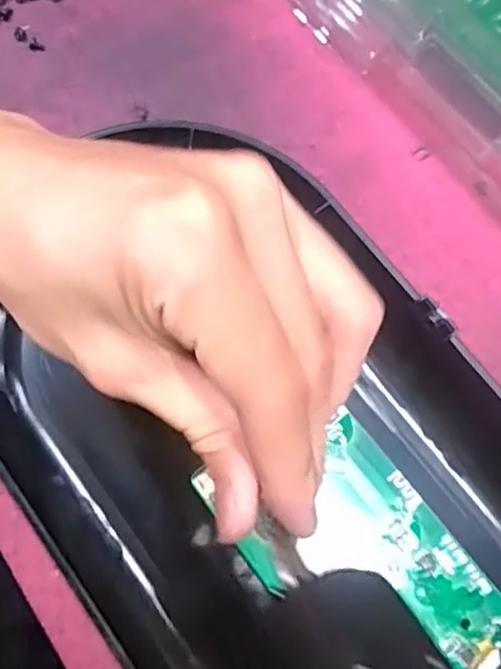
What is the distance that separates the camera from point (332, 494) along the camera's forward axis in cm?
24.5

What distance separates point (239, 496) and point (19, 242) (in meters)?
0.083

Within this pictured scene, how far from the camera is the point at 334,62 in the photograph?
283mm

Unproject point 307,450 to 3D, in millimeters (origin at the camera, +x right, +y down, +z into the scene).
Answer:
(13, 27, 166)

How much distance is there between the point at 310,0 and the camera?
11.09 inches

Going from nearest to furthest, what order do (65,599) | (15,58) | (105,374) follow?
(105,374) < (65,599) < (15,58)

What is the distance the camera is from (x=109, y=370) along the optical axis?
6.66 inches

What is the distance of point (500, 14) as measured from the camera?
27.2 centimetres

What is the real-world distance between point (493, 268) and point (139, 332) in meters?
0.175

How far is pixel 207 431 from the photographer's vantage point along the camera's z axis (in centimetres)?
17.2

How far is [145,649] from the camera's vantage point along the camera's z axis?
23.0cm

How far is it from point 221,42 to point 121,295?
0.179m

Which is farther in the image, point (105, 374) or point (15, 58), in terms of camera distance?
point (15, 58)

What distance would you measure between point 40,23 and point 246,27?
0.093 meters

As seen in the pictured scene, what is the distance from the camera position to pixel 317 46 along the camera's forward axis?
28.3 centimetres

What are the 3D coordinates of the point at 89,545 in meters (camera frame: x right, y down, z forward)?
(-0.055, 0.070, 0.236)

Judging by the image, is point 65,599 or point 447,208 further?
point 447,208

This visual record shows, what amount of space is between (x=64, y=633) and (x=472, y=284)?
197mm

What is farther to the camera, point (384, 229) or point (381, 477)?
point (384, 229)

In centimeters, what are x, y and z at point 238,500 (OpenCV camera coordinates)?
(-0.3, 4.0, 17.2)

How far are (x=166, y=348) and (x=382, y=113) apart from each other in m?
0.174

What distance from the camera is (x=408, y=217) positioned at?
0.919 feet

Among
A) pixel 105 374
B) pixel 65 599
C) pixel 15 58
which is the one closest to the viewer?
pixel 105 374
